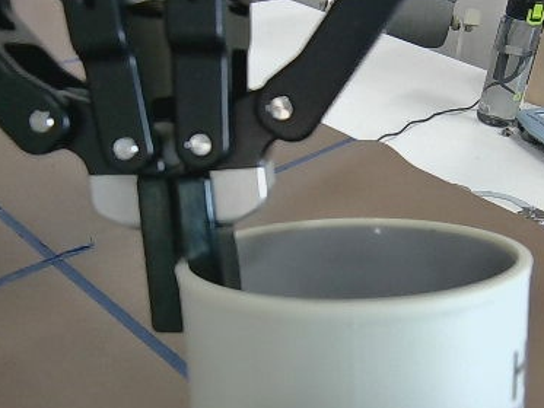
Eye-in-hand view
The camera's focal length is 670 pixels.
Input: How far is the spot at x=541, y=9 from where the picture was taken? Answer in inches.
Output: ~41.3 inches
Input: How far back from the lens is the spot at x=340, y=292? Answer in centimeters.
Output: ~21.1 centimeters
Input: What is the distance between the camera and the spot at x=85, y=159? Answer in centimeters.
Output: ~17.1 centimeters
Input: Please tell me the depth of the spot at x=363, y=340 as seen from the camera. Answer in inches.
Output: ~5.5 inches
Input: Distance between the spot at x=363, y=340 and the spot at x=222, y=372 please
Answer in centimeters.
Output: ~3.4 centimeters
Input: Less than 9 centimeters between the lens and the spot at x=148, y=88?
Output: no
